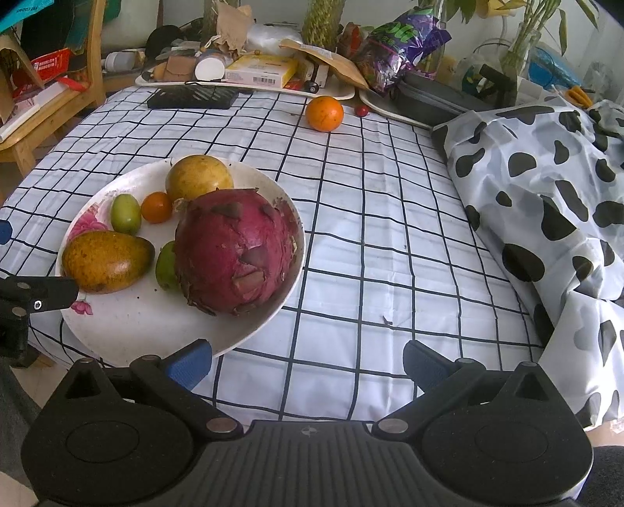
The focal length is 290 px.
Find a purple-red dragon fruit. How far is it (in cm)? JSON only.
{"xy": [234, 247], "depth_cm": 14.9}
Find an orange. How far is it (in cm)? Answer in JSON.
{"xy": [323, 113], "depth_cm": 34.1}
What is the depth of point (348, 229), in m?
0.272
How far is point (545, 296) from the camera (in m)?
0.221
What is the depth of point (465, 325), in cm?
23.1
